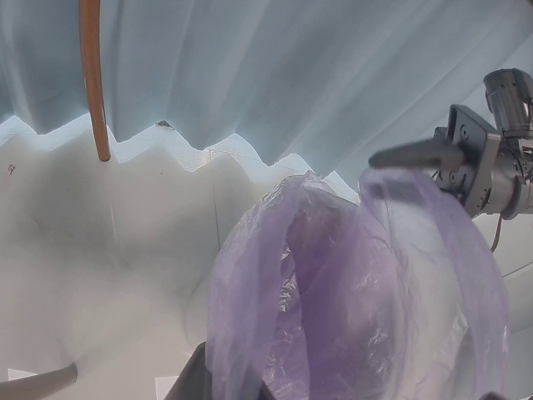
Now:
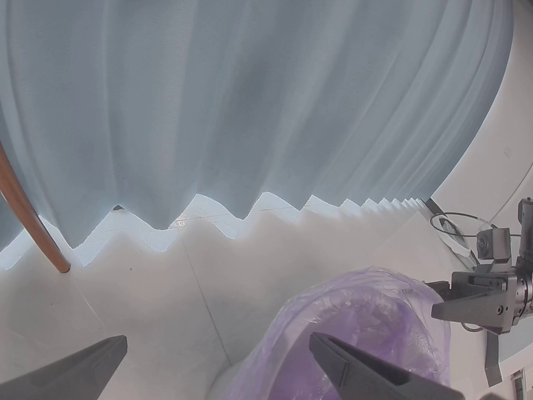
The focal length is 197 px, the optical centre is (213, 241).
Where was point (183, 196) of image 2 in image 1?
[225, 126]
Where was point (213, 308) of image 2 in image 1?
[221, 224]
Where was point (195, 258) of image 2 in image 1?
[217, 182]
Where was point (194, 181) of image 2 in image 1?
[237, 118]
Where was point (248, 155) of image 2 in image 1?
[289, 110]
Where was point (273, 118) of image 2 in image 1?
[320, 85]
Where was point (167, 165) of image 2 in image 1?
[221, 93]
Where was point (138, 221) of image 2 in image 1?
[177, 140]
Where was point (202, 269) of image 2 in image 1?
[221, 193]
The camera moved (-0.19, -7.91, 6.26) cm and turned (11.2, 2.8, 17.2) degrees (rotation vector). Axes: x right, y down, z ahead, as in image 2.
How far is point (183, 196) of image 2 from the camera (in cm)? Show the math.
Match in image 1: (225, 126)
Lens distortion: too large to triangulate
Depth by eye ≈ 40.4 cm
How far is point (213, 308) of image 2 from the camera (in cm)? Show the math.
Match in image 1: (221, 224)
Lens distortion: small
With the camera's turn undone = (221, 224) rotated by (-11.2, -2.8, -17.2) degrees = (212, 262)
Parallax in y = 262 - 308 = -46 px
Pixels from centre = 262 - 241 = 21 px
Depth = (focal length × move down - pixels from centre × move ahead) / parallax = (197 × (-7.91) - 21 × 6.26) / (-46) = (-1558.27 - 131.46) / (-46) = -1689.73 / (-46) = 36.7 cm
